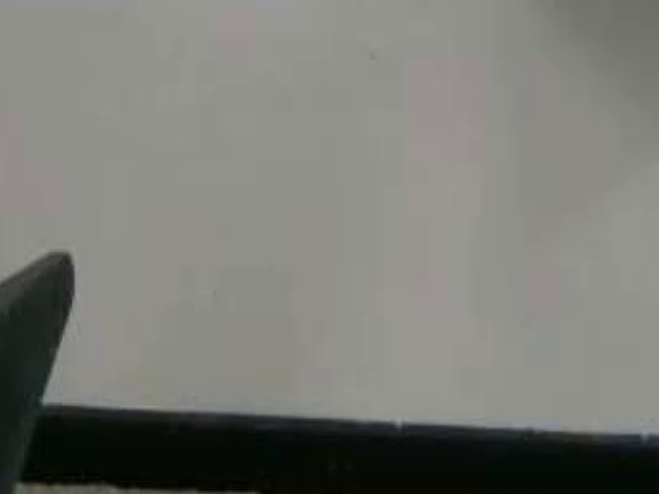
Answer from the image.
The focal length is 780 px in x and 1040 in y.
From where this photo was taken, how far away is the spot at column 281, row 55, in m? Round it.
0.50
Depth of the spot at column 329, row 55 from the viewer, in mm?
498
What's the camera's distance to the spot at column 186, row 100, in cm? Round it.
50
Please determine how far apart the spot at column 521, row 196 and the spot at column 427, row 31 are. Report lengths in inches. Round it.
4
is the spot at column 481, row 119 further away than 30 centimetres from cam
yes
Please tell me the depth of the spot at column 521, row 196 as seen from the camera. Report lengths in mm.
533
